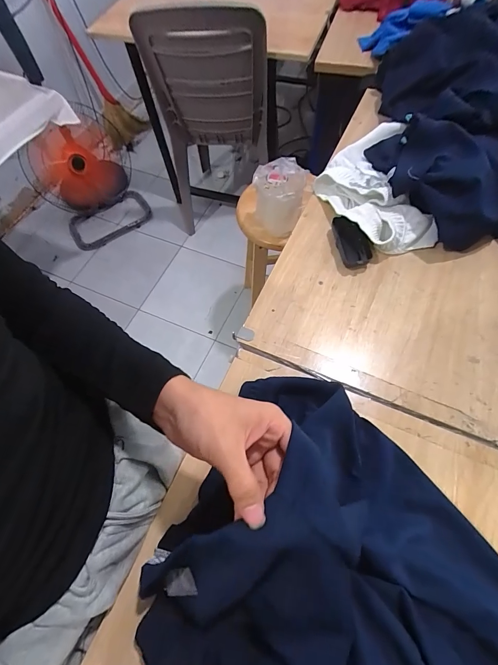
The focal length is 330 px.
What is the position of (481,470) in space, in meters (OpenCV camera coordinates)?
(0.313, 0.186, 0.440)

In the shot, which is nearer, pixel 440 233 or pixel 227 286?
pixel 440 233

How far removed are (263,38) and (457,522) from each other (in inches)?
52.64

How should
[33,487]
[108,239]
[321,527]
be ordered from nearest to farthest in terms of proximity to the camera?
[321,527] < [33,487] < [108,239]

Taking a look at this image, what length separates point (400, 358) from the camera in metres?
0.508

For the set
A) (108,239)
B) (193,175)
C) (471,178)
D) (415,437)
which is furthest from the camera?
(193,175)

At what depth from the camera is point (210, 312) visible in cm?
156.2

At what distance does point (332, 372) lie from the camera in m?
0.504

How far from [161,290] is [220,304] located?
383mm

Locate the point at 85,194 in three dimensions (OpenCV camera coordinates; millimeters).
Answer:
(-867, -733, 1740)

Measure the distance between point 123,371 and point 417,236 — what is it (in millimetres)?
535

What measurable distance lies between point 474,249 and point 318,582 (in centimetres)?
58.7

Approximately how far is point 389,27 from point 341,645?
135.3 centimetres

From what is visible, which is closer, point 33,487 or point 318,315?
point 33,487

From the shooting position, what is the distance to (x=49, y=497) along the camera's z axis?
0.337 metres

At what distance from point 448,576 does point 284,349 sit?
1.118 ft

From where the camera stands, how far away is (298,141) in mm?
2313

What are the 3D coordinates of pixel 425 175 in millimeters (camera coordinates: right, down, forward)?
(290, -257, 538)

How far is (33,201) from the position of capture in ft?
6.469

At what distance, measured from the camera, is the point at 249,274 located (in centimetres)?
147.4

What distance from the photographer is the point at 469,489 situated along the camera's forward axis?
43.0 centimetres

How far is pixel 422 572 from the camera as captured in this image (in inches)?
14.70

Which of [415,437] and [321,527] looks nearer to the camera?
[321,527]
